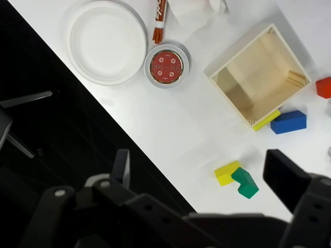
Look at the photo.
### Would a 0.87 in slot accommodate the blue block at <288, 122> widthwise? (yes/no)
no

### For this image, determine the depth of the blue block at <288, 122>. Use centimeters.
approx. 50.8 cm

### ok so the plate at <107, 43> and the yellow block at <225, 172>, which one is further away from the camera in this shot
the yellow block

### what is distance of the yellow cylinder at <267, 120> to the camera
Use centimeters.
approx. 51.2 cm

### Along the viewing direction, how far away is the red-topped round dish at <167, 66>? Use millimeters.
approx. 494 mm

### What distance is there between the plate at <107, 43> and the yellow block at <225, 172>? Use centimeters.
approx. 37.5 cm

